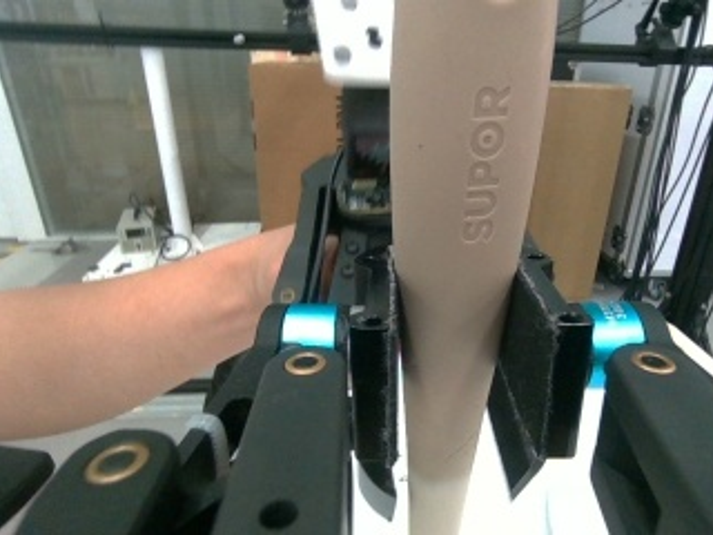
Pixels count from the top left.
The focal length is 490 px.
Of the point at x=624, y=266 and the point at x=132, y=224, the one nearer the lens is the point at x=624, y=266.
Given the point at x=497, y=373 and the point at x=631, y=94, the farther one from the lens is the point at x=631, y=94.
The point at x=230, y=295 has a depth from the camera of 0.9ft.
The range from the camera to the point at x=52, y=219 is 8.8ft.
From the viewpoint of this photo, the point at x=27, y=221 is 8.8ft away.
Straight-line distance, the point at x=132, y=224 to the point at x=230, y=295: 7.4ft.
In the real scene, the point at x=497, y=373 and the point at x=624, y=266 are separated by 7.2ft, point to point.
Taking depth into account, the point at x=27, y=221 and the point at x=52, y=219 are 0.4ft apart.
